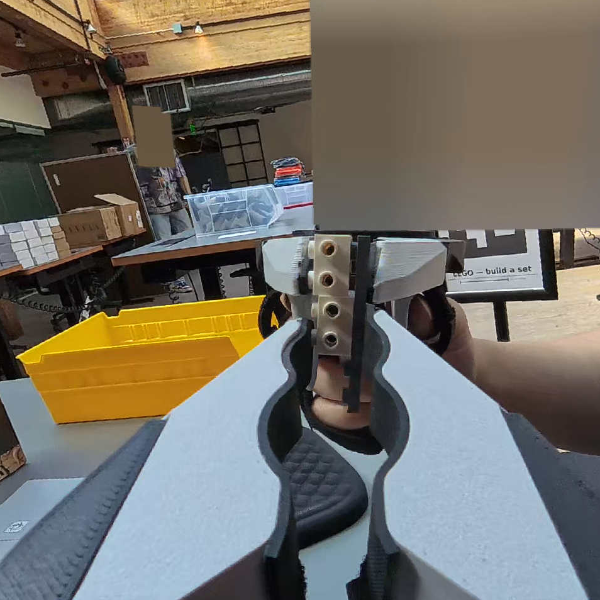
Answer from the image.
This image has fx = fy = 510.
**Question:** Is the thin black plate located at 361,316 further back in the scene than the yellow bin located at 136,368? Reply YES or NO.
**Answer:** NO

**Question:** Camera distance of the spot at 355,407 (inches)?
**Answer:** 5.7 inches

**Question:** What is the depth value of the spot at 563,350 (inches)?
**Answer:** 13.5 inches

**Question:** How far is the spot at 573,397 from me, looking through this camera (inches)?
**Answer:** 12.8 inches

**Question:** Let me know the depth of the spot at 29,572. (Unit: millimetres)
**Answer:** 67 millimetres

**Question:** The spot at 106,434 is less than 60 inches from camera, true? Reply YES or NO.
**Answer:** YES

